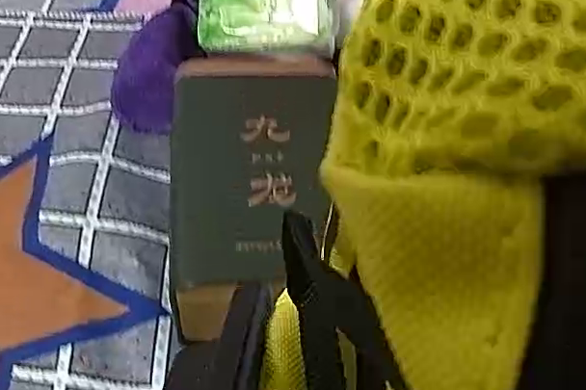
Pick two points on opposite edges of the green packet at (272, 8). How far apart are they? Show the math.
Real span: about 7.8 cm
Endpoints: (198, 8), (334, 8)
Apparent span = 334 - 198 = 136 px
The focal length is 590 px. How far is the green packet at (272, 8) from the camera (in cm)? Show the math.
Distance = focal length * real span / apparent span = 590 * 7.8 / 136 = 33.8 cm
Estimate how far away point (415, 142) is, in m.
0.061
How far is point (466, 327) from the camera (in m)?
0.061
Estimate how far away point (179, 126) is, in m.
0.251
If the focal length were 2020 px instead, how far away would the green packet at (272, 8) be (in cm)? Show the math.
Distance = focal length * real span / apparent span = 2020 * 7.8 / 136 = 115.9 cm
